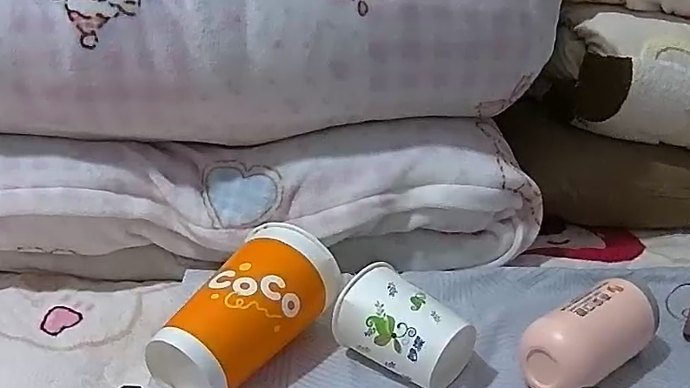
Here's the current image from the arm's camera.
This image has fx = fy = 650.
What's the orange cup's width? Tell me briefly.
About 6.6 cm.

What is the real-world size of the orange cup at its longest? Tell me briefly.
Looks like 15.0 cm.

